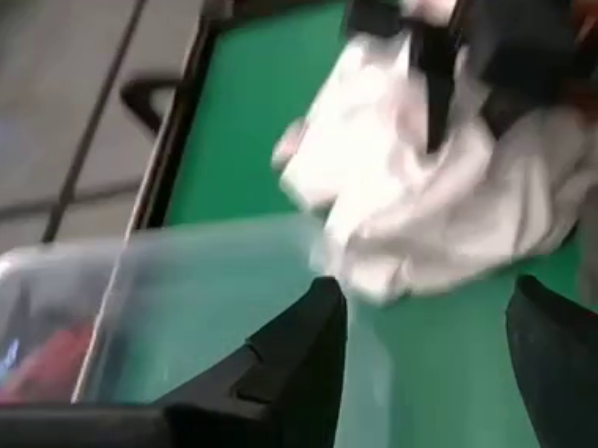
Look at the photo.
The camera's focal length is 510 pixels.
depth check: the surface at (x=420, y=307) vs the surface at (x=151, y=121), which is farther the surface at (x=151, y=121)
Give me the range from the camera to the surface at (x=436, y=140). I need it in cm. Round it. 33 centimeters
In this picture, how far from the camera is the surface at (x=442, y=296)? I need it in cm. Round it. 37 centimeters
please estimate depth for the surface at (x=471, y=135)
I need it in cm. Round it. 33 centimeters
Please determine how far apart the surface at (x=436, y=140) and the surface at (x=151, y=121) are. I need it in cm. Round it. 43 centimeters
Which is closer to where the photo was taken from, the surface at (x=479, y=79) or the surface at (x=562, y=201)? the surface at (x=479, y=79)
